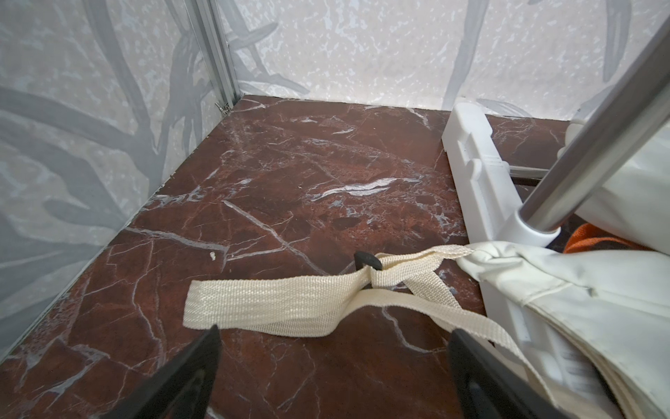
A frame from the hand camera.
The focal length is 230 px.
### teleop check: sideways distance from claw to the strap @ (x=298, y=306)?
Left: 1.0 inches.

